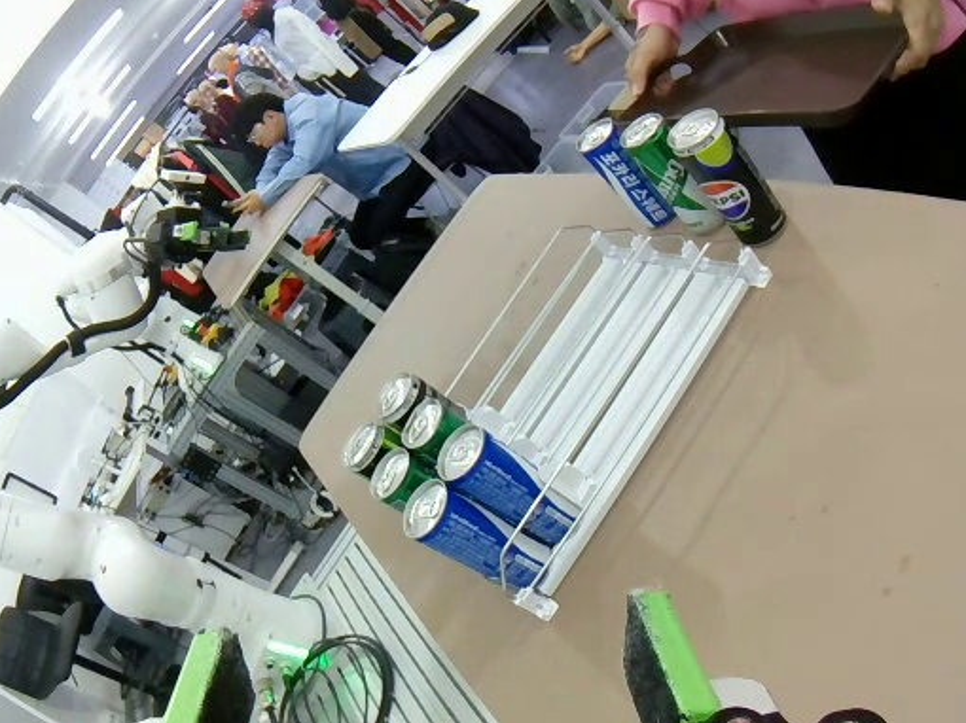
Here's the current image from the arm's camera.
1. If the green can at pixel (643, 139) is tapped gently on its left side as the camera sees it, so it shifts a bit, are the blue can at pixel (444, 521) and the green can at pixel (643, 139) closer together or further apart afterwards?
further apart
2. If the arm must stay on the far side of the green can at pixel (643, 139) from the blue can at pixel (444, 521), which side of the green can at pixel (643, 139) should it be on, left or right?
right
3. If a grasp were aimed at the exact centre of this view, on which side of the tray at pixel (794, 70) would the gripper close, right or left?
left
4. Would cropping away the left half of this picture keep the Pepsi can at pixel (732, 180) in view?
yes
